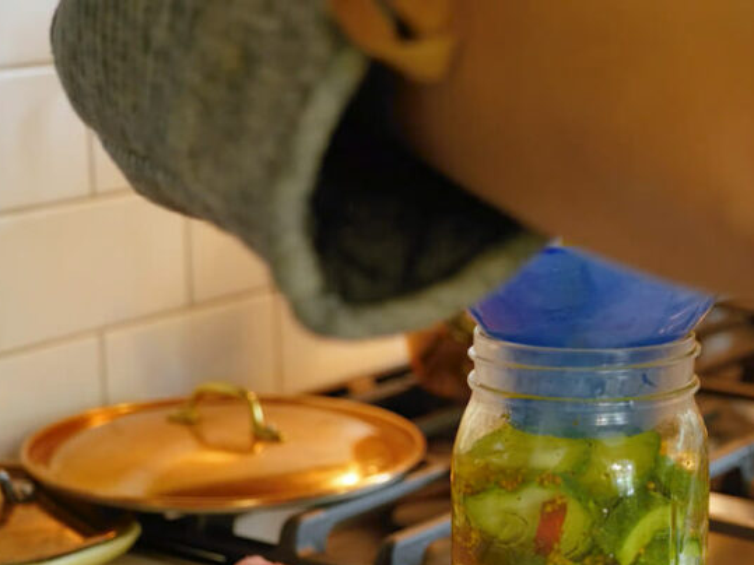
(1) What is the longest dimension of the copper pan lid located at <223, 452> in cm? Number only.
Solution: 21.9
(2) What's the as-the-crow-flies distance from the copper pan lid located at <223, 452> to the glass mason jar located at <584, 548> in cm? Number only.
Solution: 40.6
